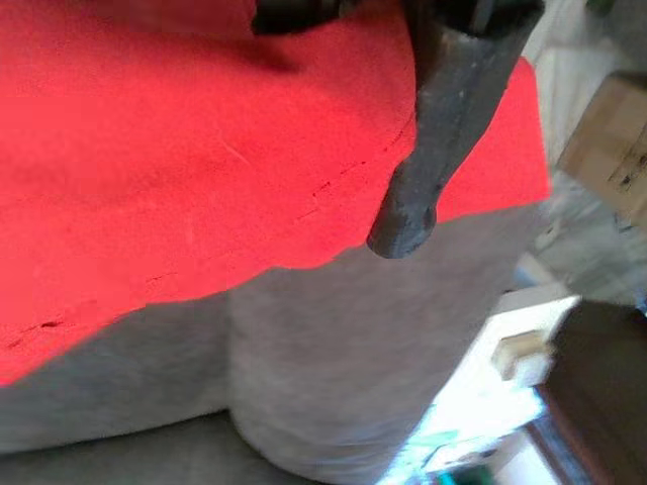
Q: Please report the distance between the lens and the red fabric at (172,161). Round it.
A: 2 inches.
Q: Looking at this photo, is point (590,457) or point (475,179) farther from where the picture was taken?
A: Point (590,457).
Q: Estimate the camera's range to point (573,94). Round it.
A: 37 inches.
